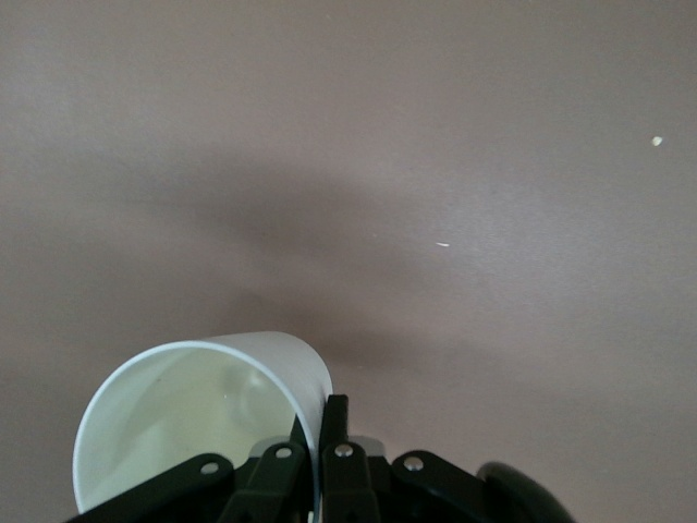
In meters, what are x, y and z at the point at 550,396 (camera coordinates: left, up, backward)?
(-0.115, -0.077, -0.241)

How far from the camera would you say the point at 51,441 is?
0.880 ft

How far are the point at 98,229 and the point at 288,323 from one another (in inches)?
5.07

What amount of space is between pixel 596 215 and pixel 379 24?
0.159m

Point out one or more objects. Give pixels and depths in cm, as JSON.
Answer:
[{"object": "cup", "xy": [200, 420], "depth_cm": 18.9}]

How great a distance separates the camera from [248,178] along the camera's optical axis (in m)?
0.244

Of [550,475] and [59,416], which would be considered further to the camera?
[59,416]

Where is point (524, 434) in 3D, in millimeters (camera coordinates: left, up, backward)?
(-101, -100, -244)

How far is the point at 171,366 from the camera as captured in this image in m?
0.168

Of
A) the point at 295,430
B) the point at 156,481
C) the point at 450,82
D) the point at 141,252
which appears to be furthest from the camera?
the point at 141,252

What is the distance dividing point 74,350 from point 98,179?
10.8cm

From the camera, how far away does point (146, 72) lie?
243 mm

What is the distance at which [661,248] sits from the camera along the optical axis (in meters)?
0.230

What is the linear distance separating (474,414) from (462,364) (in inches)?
1.22

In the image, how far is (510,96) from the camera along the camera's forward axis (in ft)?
0.751

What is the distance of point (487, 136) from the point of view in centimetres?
23.2

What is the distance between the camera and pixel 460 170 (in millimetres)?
234

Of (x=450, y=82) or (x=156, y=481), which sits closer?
(x=156, y=481)
